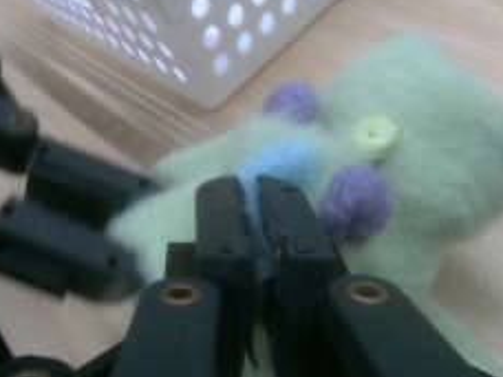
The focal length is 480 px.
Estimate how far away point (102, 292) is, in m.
0.119
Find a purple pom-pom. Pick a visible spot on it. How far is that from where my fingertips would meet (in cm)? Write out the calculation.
Where the fingertips would meet: pixel (237, 210), depth ≈ 11.2 cm
Purple pom-pom: pixel (354, 210), depth ≈ 9.0 cm
Ahead = object depth - fingertip depth = 9.0 - 11.2 = -2.2 cm
Right of the fingertips ≈ 2.0 cm
Down from the fingertips ≈ -0.1 cm
Straight-line distance = sqrt(ahead^2 + right^2 + down^2) = sqrt((-2.2)^2 + 2.0^2 + (-0.1)^2) = 3.0 cm
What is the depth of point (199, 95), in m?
0.225
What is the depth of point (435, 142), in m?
0.094
